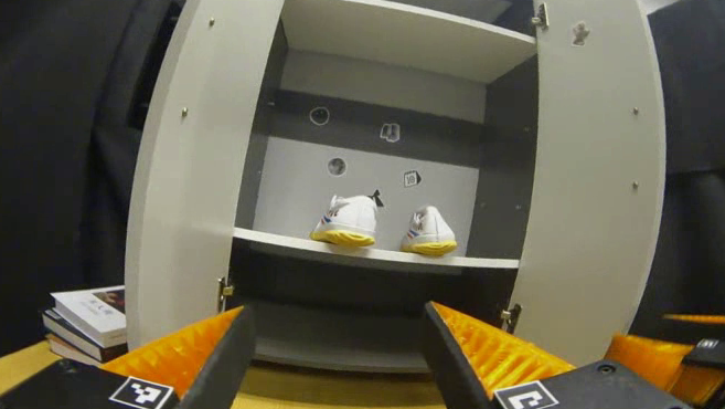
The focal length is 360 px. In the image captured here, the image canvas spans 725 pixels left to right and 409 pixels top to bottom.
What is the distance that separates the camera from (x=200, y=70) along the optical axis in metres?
0.275

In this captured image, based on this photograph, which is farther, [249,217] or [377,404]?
[249,217]

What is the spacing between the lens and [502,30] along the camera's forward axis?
512 mm

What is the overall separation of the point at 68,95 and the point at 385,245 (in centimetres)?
89.0

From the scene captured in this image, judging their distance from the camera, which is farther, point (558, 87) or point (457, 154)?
point (457, 154)

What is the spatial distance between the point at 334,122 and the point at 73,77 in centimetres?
70.0

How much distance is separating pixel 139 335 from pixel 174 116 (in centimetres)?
21.7

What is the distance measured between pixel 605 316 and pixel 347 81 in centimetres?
67.7

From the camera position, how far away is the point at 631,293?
0.924 feet

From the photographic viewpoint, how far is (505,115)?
2.114 ft

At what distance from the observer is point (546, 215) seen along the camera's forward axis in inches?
18.59

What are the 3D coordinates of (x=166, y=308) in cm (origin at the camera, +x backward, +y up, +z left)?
(-29.2, -12.2, 18.7)

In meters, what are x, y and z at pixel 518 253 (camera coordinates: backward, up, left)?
(-0.534, -0.098, -0.252)

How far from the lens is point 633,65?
292mm

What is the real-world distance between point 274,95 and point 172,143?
0.446m

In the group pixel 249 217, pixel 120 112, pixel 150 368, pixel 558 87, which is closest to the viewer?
pixel 150 368

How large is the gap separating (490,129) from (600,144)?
365 mm

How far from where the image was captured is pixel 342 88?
71.4 centimetres

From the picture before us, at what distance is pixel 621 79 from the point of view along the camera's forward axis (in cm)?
31.7

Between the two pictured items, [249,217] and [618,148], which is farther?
[249,217]

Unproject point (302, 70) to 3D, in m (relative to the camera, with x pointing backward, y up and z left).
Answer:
(-0.702, 0.326, 0.129)

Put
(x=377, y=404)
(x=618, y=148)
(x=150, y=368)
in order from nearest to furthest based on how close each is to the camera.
(x=150, y=368) < (x=618, y=148) < (x=377, y=404)

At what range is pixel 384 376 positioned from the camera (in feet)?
2.153
